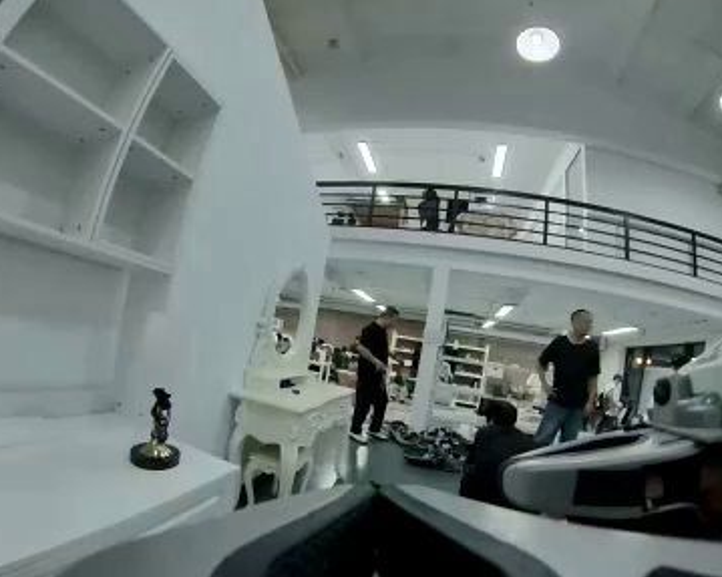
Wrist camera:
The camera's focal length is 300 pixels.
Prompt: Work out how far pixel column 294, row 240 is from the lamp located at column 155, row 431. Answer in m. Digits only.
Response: 1.67

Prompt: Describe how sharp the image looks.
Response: Somewhat soft and low in detail.

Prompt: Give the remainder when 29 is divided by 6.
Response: The remainder is 5.

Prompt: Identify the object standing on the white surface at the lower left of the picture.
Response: It is a small dark and gold figurine on a round black base.

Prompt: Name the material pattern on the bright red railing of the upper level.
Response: The railing is black, not red.

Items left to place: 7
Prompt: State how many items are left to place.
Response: There are 7 items left to place.

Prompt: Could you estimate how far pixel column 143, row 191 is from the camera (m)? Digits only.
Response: 0.99

